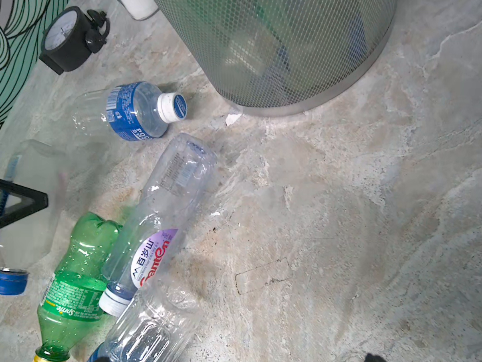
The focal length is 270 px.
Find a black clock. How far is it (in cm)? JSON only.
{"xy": [74, 39], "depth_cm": 48.4}
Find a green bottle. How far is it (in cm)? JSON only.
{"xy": [71, 315], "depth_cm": 27.0}
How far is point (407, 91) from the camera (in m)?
0.249
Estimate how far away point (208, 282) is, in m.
0.274
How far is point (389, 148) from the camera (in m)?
0.240
